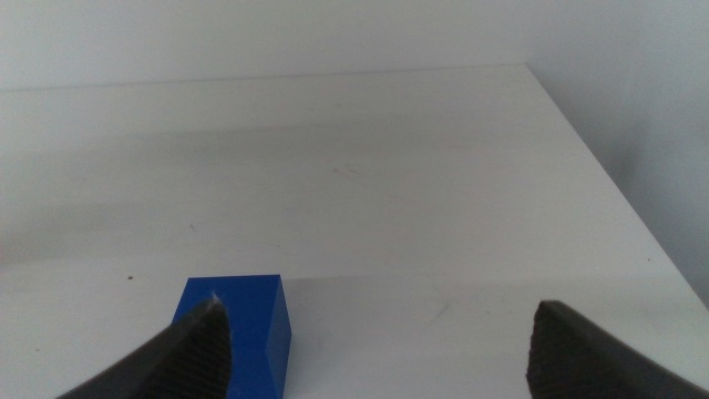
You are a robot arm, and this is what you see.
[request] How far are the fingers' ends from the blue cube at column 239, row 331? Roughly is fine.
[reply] 15 cm away.
